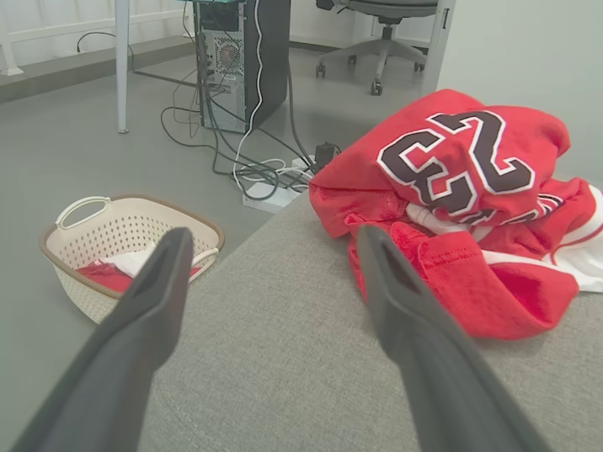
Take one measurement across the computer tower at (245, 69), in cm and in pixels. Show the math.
Real size: about 41.2 cm
Edges: (242, 0), (248, 129)
Size in the image = sqrt((248 - 242)^2 + (129 - 0)^2) = 129 px
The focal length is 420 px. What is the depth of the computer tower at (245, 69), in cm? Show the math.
Distance = focal length * real size / size in the image = 420 * 41.2 / 129 = 134.1 cm
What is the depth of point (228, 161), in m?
1.329
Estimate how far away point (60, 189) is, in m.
1.168
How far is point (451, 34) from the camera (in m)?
0.747
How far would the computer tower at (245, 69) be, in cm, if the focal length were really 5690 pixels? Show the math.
Distance = focal length * real size / size in the image = 5690 * 41.2 / 129 = 1817.3 cm
